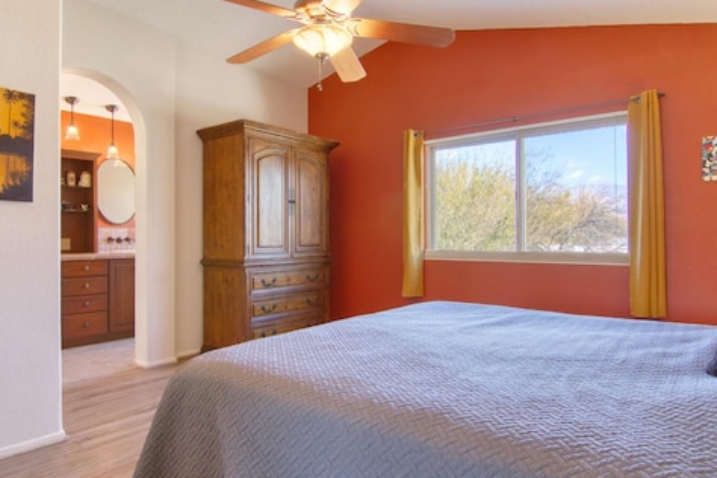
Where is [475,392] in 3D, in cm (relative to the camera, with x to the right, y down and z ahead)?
(29, 38, 120)

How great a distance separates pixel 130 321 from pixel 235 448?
12.7 feet

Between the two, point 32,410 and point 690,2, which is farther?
point 690,2

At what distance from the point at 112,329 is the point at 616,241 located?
4.48 meters

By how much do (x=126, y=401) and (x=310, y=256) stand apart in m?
1.96

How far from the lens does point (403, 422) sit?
1075mm

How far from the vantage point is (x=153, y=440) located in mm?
1528

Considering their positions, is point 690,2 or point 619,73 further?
point 619,73

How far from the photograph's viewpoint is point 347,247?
471 centimetres

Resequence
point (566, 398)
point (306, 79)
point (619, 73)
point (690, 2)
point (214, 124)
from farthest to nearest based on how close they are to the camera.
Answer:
point (306, 79), point (214, 124), point (619, 73), point (690, 2), point (566, 398)

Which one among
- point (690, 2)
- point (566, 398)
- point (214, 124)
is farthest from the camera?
point (214, 124)

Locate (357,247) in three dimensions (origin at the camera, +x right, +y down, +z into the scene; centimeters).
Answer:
(-2, 8, 464)

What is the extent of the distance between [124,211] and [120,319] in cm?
149

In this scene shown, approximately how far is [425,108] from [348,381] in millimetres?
3393

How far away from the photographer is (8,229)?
2.15 metres

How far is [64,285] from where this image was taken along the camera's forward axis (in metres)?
4.08

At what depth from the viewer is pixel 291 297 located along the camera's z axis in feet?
13.6

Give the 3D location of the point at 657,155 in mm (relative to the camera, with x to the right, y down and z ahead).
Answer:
(1953, -555, 3213)

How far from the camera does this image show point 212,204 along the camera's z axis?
12.9 feet

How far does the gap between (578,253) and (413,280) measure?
1307 mm

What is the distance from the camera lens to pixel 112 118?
5320mm

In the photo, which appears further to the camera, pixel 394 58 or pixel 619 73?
pixel 394 58

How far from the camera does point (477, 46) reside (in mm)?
3926
